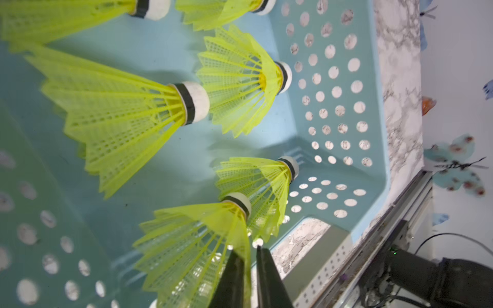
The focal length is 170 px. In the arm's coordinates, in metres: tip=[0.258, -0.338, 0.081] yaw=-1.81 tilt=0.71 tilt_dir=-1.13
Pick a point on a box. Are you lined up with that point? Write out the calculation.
Box: pixel (171, 171)
Where the gripper would land, going straight down: (248, 254)
Gap right in the picture ≈ -0.028 m
Gap up in the picture ≈ 0.039 m
Picture right, in the arm's axes = (cos(yaw), sin(yaw)) = (cos(-1.81), sin(-1.81)) = (-0.237, -0.972)
Picture up, in the arm's axes = (-sin(yaw), cos(yaw)) = (0.972, -0.237)
Move = gap right · picture right + gap up · picture up = -0.028 · (-0.237, -0.972) + 0.039 · (0.972, -0.237) = (0.045, 0.018) m
Target = tip + move = (0.258, -0.338) + (0.045, 0.018) = (0.303, -0.320) m
Length of the move = √(0.045² + 0.018²) = 0.048 m
Lined up (within 0.02 m)? 0.048 ≥ 0.02, so no
